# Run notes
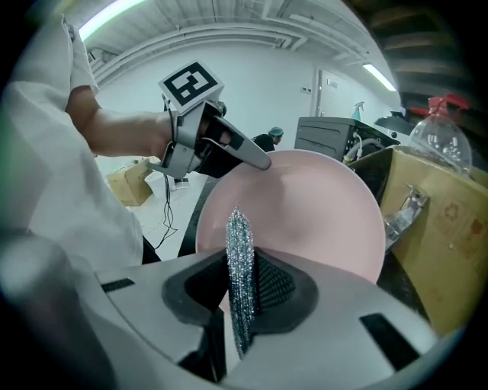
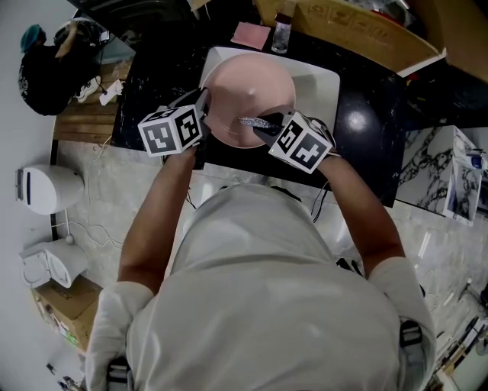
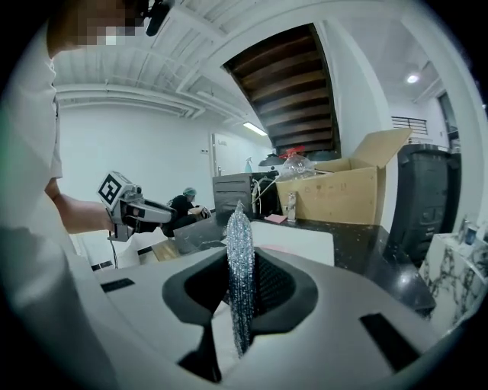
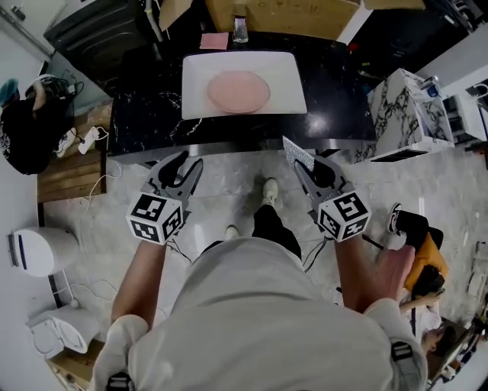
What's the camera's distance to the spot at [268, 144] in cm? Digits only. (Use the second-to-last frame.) 454.1
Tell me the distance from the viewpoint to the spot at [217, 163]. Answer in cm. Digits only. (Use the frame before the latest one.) 280.1
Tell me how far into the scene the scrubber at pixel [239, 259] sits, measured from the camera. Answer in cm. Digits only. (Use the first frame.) 8.1
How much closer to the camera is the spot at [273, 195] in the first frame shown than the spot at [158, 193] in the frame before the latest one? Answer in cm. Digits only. 157.2
